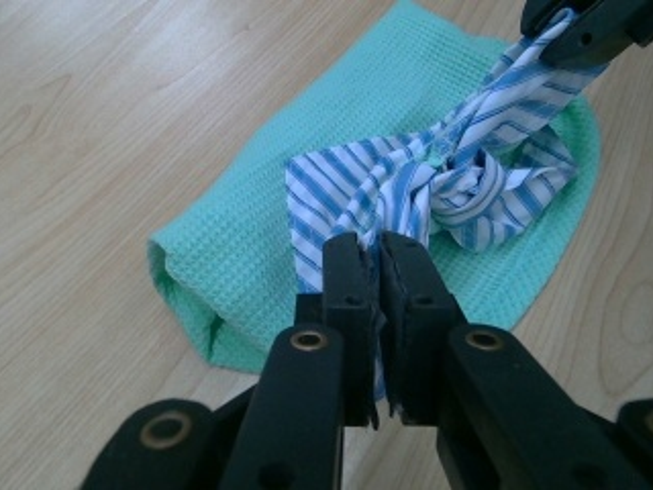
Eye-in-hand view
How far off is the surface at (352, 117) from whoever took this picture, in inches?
7.0 inches.

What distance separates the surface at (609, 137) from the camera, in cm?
18.5 centimeters.

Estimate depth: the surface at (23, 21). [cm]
25.0 centimeters.

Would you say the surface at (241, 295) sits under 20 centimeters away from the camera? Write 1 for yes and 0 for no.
1

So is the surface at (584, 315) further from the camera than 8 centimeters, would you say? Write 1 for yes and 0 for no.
1

